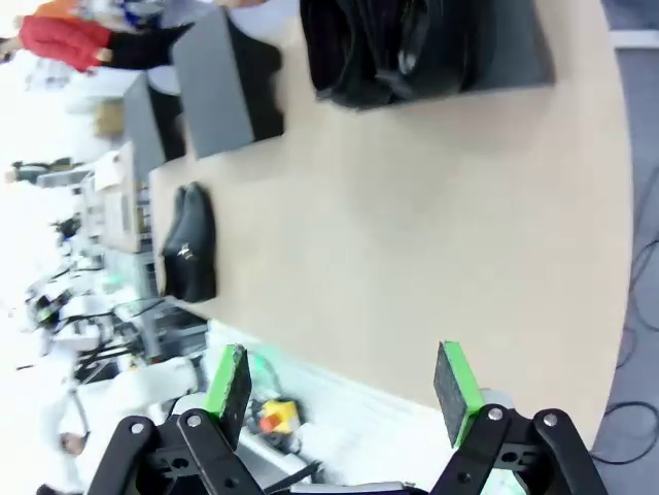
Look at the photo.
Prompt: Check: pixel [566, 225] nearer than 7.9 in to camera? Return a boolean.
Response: false

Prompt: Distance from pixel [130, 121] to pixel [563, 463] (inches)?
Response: about 44.5 in

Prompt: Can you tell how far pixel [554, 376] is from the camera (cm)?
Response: about 33.5 cm

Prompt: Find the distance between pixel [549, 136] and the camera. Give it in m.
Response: about 0.315 m

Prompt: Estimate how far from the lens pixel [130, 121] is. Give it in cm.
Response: about 90.8 cm

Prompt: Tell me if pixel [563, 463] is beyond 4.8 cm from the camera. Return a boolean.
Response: true

